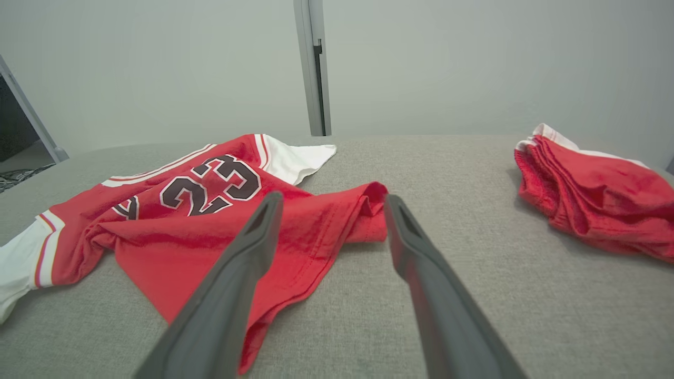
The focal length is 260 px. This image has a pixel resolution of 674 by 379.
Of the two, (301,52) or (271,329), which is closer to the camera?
(271,329)

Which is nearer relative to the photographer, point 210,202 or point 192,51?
point 210,202

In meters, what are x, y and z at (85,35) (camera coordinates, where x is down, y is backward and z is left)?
(-0.420, -0.684, 0.701)

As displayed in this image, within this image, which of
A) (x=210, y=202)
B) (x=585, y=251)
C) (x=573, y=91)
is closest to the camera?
(x=585, y=251)

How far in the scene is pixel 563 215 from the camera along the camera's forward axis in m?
0.215

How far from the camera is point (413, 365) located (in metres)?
0.155

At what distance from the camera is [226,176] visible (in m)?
0.274

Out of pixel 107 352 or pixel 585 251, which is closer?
pixel 107 352

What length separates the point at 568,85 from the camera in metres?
0.609

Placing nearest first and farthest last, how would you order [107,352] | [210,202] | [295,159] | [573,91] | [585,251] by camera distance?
[107,352] < [585,251] < [210,202] < [295,159] < [573,91]

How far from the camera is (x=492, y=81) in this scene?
0.633 metres

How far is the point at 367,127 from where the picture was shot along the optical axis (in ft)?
2.452

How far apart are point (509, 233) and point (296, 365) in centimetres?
20.6

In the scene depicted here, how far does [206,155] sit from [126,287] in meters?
0.190

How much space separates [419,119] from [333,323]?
64.6 cm

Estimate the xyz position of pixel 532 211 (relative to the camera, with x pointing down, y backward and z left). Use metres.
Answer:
(0.026, -0.249, -0.193)

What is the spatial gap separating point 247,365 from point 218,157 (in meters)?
0.203

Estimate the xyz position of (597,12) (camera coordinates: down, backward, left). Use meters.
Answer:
(-0.374, -0.522, -0.569)

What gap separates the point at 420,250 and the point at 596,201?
21.4cm

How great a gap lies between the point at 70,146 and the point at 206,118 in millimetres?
616

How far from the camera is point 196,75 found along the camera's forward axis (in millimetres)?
718

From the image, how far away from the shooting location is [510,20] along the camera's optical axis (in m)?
0.561

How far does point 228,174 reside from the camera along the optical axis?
0.899ft
